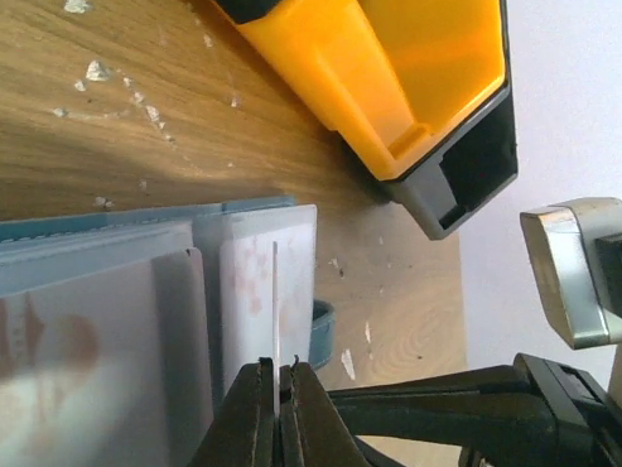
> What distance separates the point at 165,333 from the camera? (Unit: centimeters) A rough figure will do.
9 centimetres
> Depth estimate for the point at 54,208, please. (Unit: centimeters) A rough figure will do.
10 centimetres
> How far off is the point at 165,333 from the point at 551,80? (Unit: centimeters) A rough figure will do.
66 centimetres
